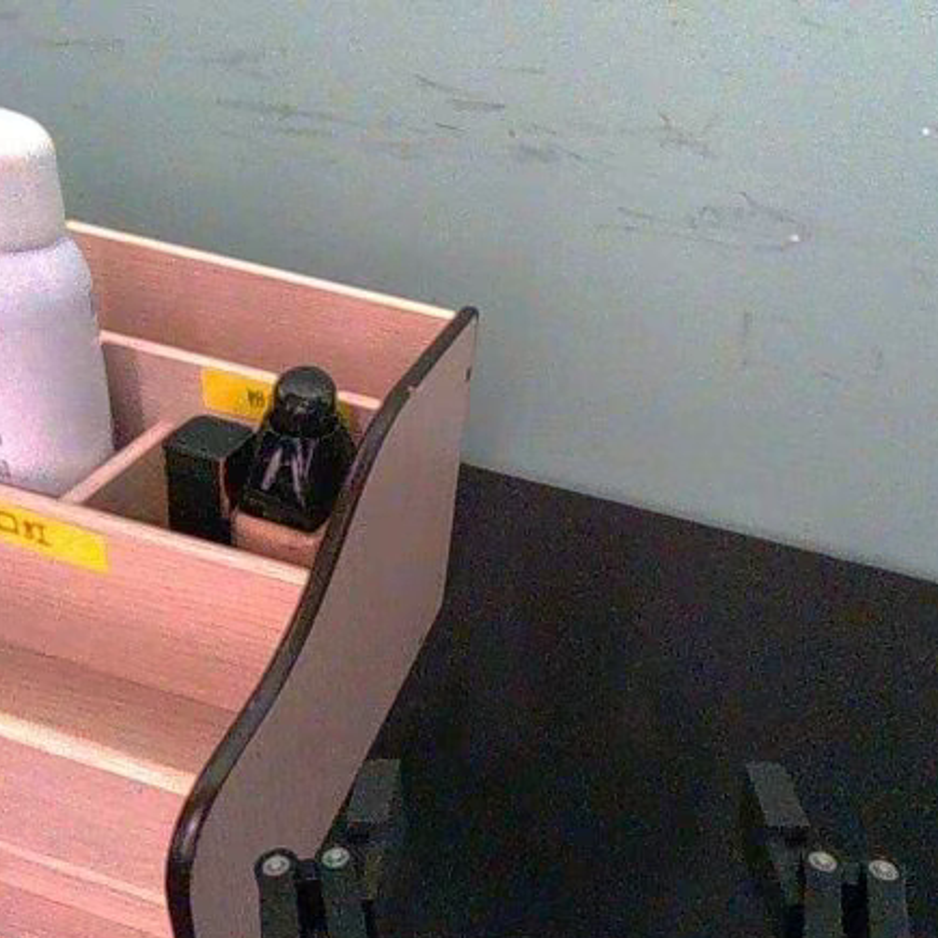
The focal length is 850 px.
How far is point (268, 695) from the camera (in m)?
0.195
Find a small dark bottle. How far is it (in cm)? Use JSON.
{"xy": [302, 451], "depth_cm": 22.7}
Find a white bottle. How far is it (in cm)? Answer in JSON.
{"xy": [1, 285], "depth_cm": 21.3}
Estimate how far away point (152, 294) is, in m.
0.315
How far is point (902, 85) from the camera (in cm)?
33.4
